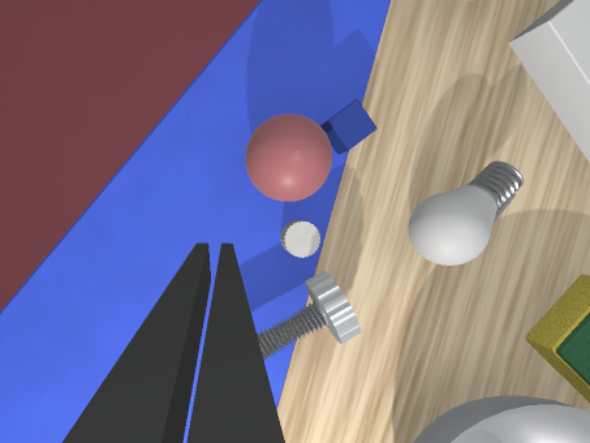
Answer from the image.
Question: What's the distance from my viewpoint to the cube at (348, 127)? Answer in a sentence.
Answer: From the look of it, the cube at (348, 127) is 26.1 cm from the camera.

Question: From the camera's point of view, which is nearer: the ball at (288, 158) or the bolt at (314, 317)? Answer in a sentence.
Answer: In the comparison between the ball at (288, 158) and the bolt at (314, 317), the closer to the camera is the ball.

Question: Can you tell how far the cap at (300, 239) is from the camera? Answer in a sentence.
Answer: The cap at (300, 239) sits 26.7 cm from the camera.

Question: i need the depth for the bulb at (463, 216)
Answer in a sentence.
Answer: The bulb at (463, 216) is at a depth of 25.5 cm.

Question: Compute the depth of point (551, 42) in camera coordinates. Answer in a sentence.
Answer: The range from the camera to point (551, 42) is 28.4 cm.

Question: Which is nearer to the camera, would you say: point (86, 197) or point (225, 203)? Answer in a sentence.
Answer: Of point (86, 197) and point (225, 203), the shallower in depth is point (225, 203).

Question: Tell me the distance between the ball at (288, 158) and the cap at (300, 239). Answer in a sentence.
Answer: A string stretched from the ball at (288, 158) to the cap at (300, 239) would measure 6.6 cm.

